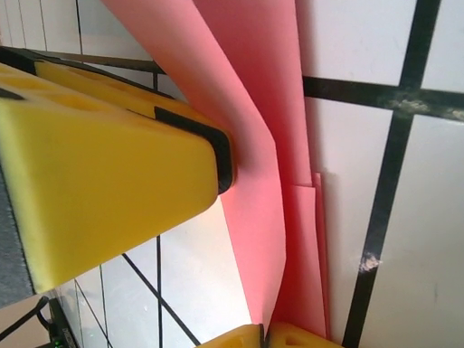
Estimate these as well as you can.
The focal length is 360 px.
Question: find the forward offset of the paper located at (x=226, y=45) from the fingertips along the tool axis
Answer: The paper located at (x=226, y=45): 0.7 inches.

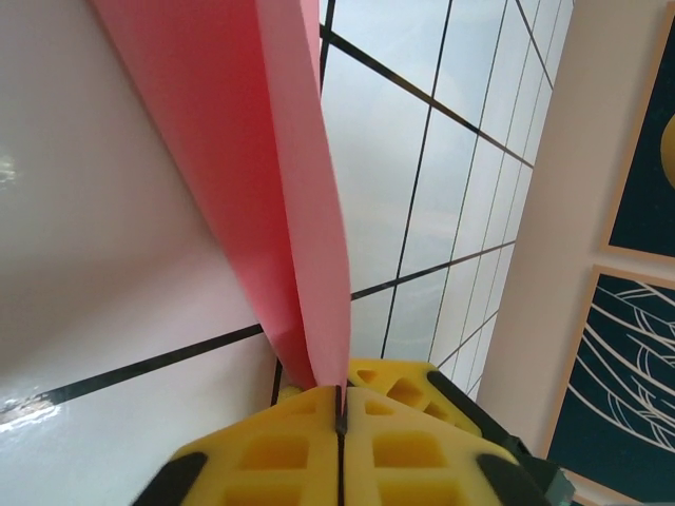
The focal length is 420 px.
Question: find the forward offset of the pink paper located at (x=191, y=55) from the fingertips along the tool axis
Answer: The pink paper located at (x=191, y=55): 1.3 inches.

